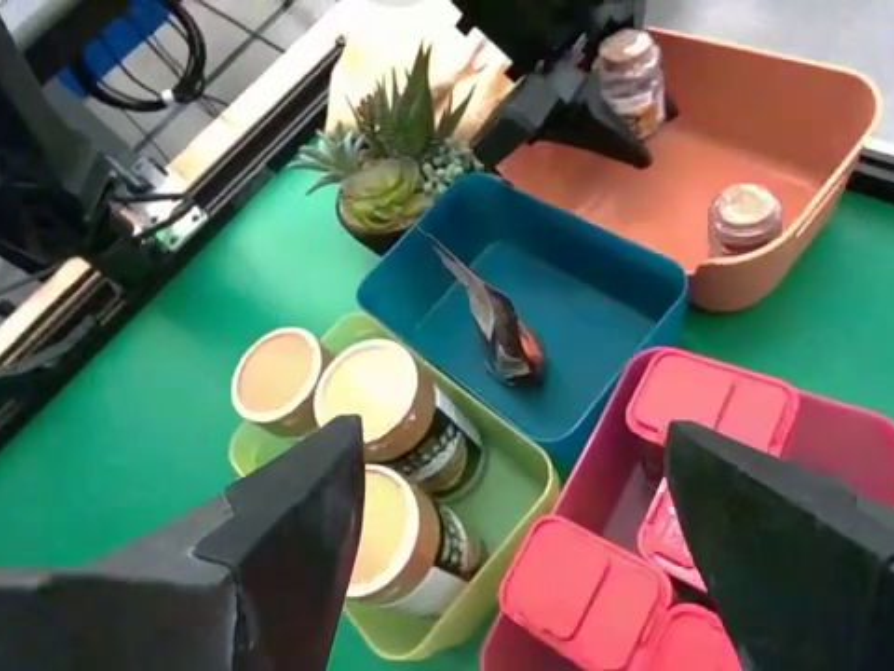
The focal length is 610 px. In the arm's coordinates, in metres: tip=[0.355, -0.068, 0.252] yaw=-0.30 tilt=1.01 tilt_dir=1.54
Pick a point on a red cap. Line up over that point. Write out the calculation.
Red cap: at (585, 595)
Where the gripper would land: (652, 603)
Gap right in the image ≈ -0.026 m
Gap up in the image ≈ 0.005 m
Image right, in the arm's axes = (cos(yaw), sin(yaw)) = (cos(-0.30), sin(-0.30)) = (0.955, -0.296)
Image up, in the arm's axes = (-sin(yaw), cos(yaw)) = (0.296, 0.955)
Move = gap right × image right + gap up × image up = -0.026 × (0.955, -0.296) + 0.005 × (0.296, 0.955) = (-0.023, 0.012) m
New position = tip + move = (0.355, -0.068) + (-0.023, 0.012) = (0.332, -0.056) m
Distance to move = √((-0.023)² + 0.012²) = 0.026 m
Lined up before the move (within 0.02 m)? 0.026 ≥ 0.02, so no
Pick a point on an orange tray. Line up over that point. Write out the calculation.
Orange tray: at (779, 112)
Where the gripper would land: (652, 603)
Gap right in the image ≈ 0.123 m
Gap up in the image ≈ 0.289 m
Image right, in the arm's axes = (cos(yaw), sin(yaw)) = (cos(-0.30), sin(-0.30)) = (0.955, -0.296)
Image up, in the arm's axes = (-sin(yaw), cos(yaw)) = (0.296, 0.955)
Move = gap right × image right + gap up × image up = 0.123 × (0.955, -0.296) + 0.289 × (0.296, 0.955) = (0.203, 0.240) m
New position = tip + move = (0.355, -0.068) + (0.203, 0.240) = (0.558, 0.172) m
Distance to move = √(0.203² + 0.240²) = 0.314 m
Lined up before the move (within 0.02 m)? 0.314 ≥ 0.02, so no
